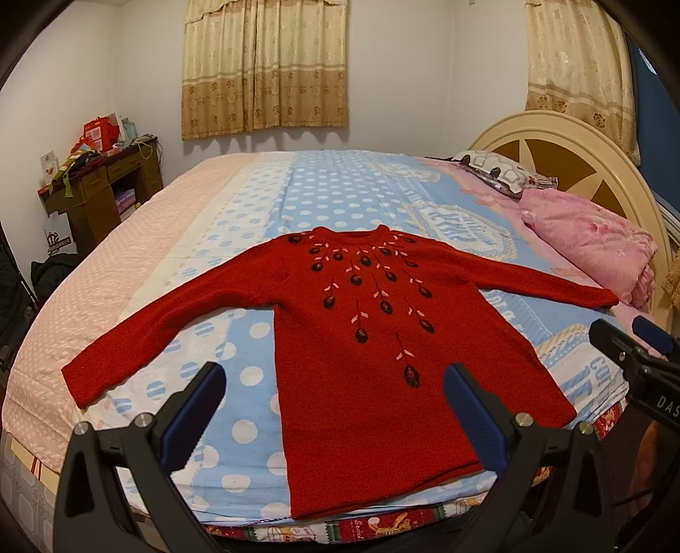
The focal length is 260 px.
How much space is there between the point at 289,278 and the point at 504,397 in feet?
1.25

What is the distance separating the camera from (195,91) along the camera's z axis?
1.57 metres

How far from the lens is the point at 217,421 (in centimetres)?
25.8

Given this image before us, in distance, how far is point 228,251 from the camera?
52.6cm

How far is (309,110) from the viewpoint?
186.7 centimetres

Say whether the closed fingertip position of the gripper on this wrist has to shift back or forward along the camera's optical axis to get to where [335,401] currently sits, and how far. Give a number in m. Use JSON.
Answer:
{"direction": "forward", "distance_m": 0.152}

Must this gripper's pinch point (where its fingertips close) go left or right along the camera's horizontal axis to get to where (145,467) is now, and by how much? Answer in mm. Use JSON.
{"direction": "left", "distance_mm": 50}

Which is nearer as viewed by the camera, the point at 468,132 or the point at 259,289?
the point at 259,289

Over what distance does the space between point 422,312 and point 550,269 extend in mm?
462

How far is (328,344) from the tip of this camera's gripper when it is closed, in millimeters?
215

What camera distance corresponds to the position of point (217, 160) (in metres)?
1.27

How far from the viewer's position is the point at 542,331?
1.078ft

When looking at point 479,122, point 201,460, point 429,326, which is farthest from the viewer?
point 479,122

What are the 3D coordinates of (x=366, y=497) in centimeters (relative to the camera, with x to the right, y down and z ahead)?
(3.3, 20.0, 19.2)

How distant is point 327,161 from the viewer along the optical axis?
1.20 metres

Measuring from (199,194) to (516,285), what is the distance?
0.98 metres

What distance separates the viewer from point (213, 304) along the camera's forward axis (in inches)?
15.14

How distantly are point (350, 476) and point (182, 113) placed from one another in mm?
2711

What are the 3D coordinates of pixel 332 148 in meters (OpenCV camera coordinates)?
(-0.006, -1.322, 2.165)

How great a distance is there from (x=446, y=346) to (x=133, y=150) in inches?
99.10

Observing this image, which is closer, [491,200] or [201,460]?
[201,460]

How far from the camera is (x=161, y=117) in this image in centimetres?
168.1

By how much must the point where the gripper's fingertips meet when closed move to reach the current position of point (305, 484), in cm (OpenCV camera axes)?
(-2.7, 15.7, 7.3)

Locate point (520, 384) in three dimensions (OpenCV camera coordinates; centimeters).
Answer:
(25.5, 12.8, 26.8)

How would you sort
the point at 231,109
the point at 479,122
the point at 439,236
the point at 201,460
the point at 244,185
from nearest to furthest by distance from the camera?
the point at 201,460 → the point at 439,236 → the point at 244,185 → the point at 479,122 → the point at 231,109

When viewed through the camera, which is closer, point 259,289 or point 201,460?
point 201,460

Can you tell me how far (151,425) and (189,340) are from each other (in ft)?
1.05
